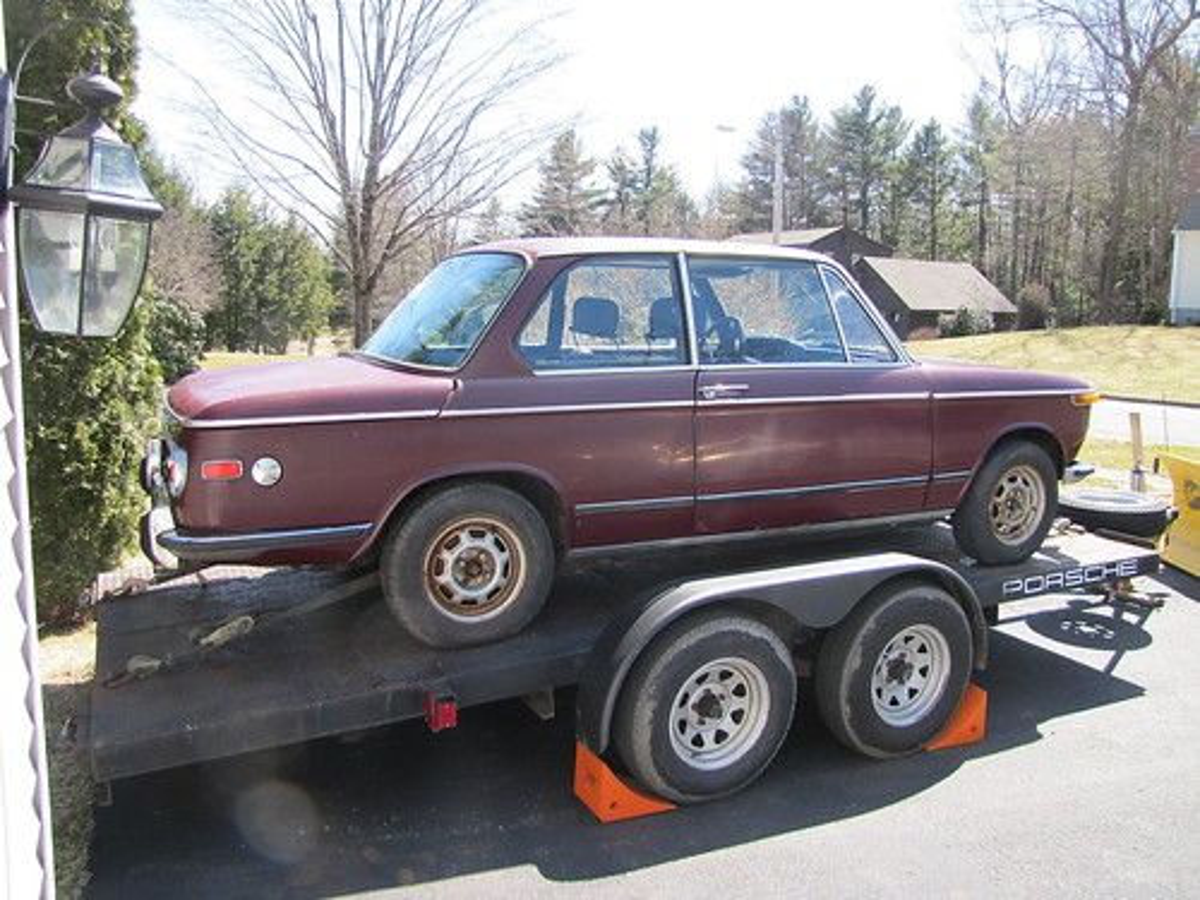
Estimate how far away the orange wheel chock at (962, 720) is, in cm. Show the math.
Edges: (978, 685), (930, 751)
Real size ≈ 38.0 cm
Size in pixels = √((978 - 930)² + (751 - 685)²) = 82 px
Focal length ≈ 990 px
Distance from the camera = focal length × real size / size in pixels = 990 × 38.0 / 82 = 458.8 cm
